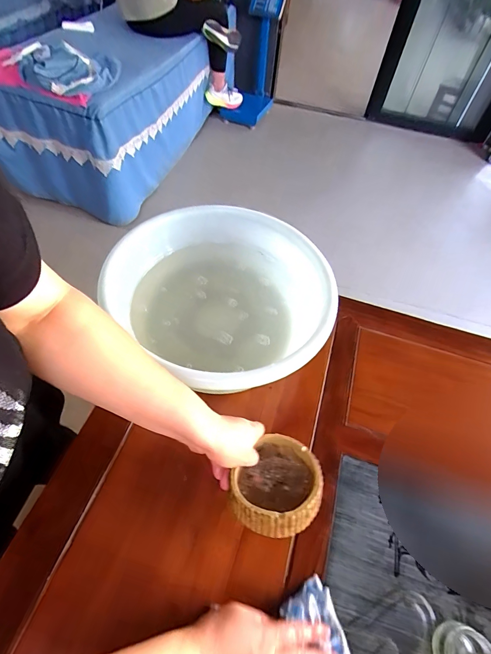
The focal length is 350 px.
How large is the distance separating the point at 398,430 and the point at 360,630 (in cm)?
29.5

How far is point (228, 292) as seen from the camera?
635 mm

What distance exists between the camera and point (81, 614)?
42.4 cm

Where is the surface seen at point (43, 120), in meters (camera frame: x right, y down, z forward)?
(-0.865, -0.886, 1.482)

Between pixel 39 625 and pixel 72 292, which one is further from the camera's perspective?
pixel 39 625

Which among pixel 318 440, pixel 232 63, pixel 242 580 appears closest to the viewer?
pixel 242 580

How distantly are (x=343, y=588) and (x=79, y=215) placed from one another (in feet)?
6.183

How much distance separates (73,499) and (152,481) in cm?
10.8

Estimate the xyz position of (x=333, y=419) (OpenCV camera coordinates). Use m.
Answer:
(0.153, 0.160, 0.597)

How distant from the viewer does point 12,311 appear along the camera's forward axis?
303mm

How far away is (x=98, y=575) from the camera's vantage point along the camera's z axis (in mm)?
454

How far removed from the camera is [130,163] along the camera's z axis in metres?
1.639

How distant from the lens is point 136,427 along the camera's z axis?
21.31 inches

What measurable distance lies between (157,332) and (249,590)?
394 millimetres

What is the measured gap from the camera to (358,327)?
713 mm

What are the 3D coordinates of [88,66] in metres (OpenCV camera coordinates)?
(-0.633, -1.048, 1.391)

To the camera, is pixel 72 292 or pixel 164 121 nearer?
pixel 72 292

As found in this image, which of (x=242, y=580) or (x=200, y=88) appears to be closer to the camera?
(x=242, y=580)

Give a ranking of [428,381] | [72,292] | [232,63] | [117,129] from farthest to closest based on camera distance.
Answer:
[232,63], [117,129], [428,381], [72,292]

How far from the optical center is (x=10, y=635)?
392mm

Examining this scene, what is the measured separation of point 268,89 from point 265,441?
2.565 meters

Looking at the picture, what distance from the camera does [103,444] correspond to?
1.680ft

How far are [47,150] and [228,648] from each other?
6.182 feet
